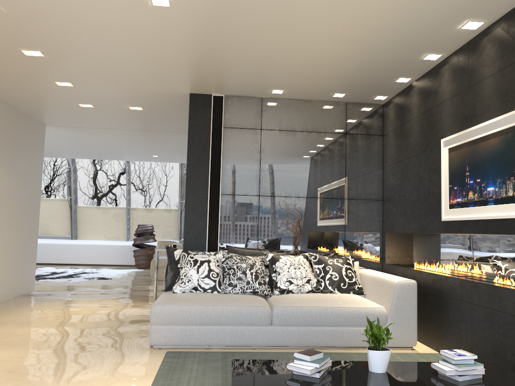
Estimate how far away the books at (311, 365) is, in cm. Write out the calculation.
Opposite edges: (286, 364), (325, 372)
Physical size ≈ 26.6 cm
Size in pixels = √((325 - 286)² + (372 - 364)²) = 40 px
Focal length ≈ 450 px
Distance = focal length × physical size / size in pixels = 450 × 26.6 / 40 = 299.2 cm
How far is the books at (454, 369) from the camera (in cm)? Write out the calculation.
Opposite edges: (431, 367), (484, 373)
Physical size ≈ 36.5 cm
Size in pixels = √((484 - 431)² + (373 - 367)²) = 53 px
Distance = focal length × physical size / size in pixels = 450 × 36.5 / 53 = 309.9 cm
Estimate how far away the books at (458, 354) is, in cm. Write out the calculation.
Opposite edges: (442, 354), (476, 354)
Physical size ≈ 22.9 cm
Size in pixels = 476 - 442 = 34 px
Distance = focal length × physical size / size in pixels = 450 × 22.9 / 34 = 303.1 cm
